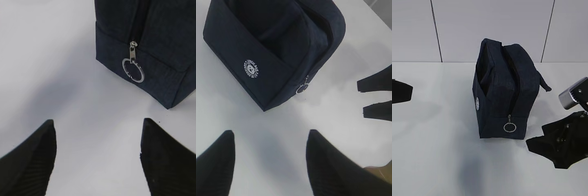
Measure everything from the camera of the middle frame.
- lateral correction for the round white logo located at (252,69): Left
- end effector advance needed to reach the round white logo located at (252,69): 23.2 cm
